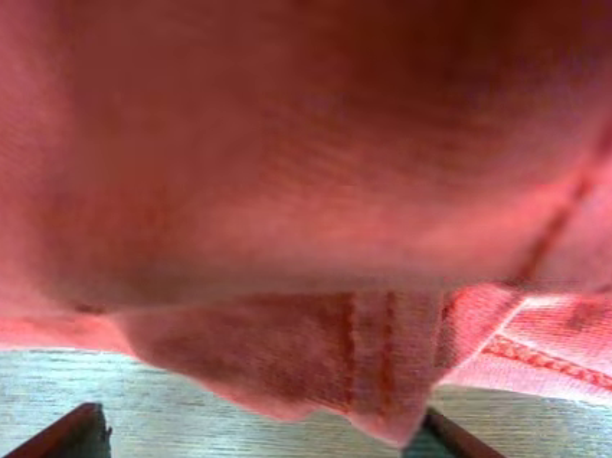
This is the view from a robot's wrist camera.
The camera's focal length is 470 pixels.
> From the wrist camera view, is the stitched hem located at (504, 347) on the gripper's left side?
Nope.
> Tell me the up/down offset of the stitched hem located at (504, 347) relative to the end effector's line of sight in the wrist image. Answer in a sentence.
In the eye-in-hand camera, the up/down gap between the gripper's aim and the stitched hem located at (504, 347) is 2.0 centimeters up.
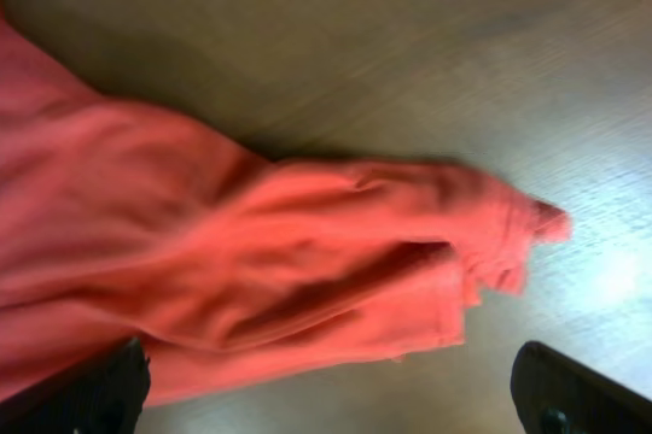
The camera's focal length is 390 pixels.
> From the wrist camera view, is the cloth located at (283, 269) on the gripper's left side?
Yep.
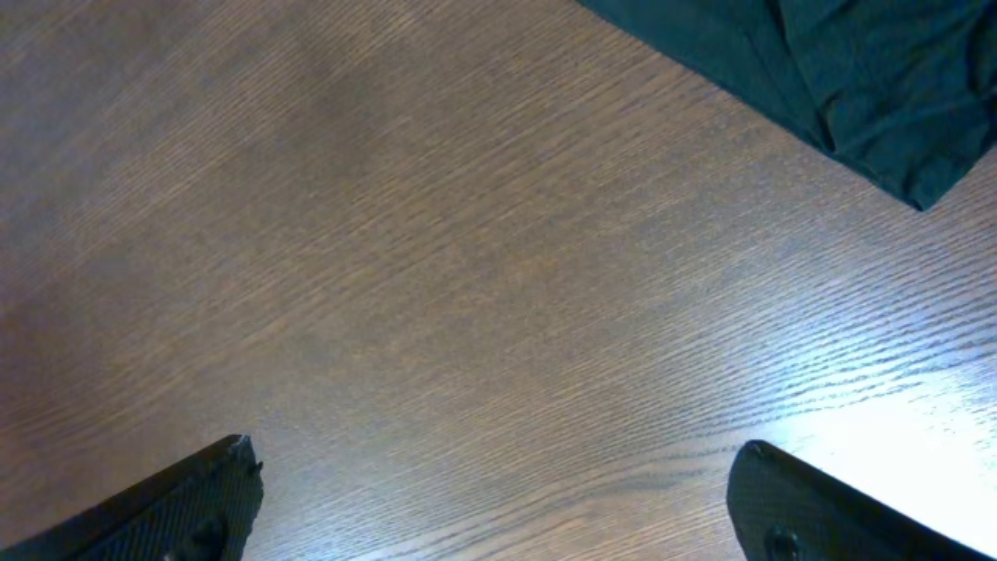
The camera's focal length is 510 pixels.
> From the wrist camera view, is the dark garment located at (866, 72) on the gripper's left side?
Nope.
